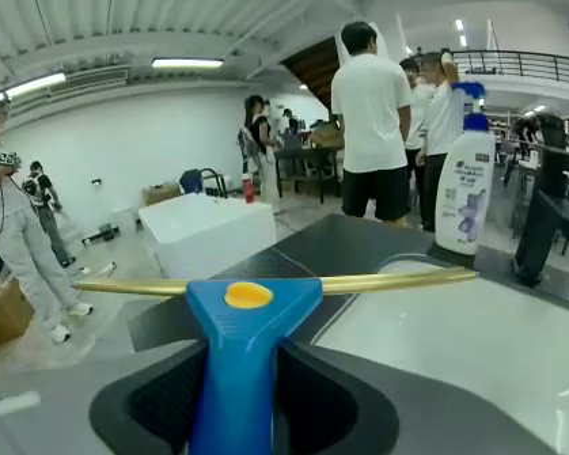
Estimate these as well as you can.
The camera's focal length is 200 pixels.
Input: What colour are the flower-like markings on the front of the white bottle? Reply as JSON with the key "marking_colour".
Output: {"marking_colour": "purple"}
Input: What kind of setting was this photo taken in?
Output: A large indoor workspace
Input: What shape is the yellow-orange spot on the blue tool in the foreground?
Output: Oval
Input: nearer the camera? the point at (113,151) or the counter seen at (344,246)
Output: the counter seen at (344,246)
